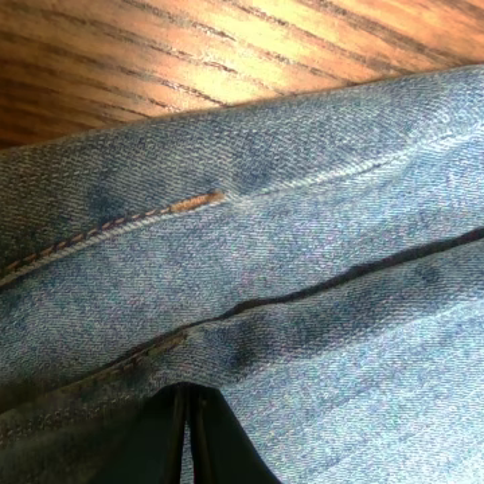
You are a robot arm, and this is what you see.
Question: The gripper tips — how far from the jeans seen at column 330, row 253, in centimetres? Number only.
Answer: 4.6

